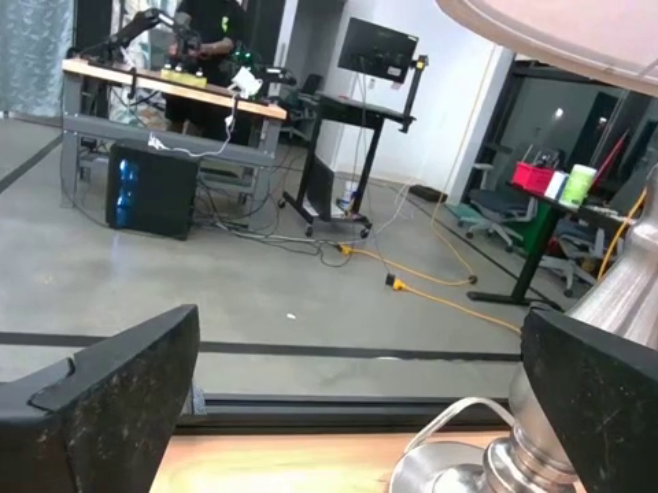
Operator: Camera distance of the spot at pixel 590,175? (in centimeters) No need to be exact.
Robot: approximately 226 centimeters
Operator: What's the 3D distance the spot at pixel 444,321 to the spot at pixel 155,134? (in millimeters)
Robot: approximately 1893 millimeters
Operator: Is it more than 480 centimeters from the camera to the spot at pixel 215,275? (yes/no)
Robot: no
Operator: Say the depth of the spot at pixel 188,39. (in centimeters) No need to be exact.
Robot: approximately 227 centimeters
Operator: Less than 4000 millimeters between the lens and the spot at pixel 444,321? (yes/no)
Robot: yes
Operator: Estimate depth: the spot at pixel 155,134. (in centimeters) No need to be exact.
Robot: approximately 246 centimeters
